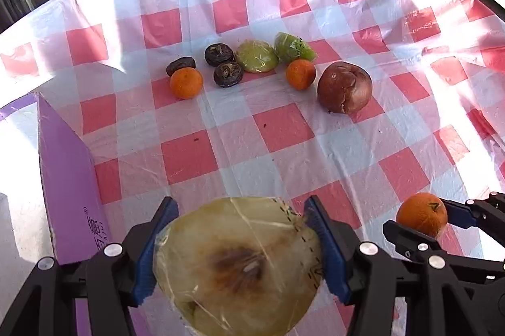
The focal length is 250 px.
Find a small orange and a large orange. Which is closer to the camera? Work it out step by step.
Small orange: at (300, 73), depth ≈ 28.7 cm
Large orange: at (423, 211), depth ≈ 13.6 cm
Comparison: 13.6 < 28.7
Answer: large orange
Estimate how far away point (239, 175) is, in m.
0.254
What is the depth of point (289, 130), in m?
0.280
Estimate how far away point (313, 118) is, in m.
0.287
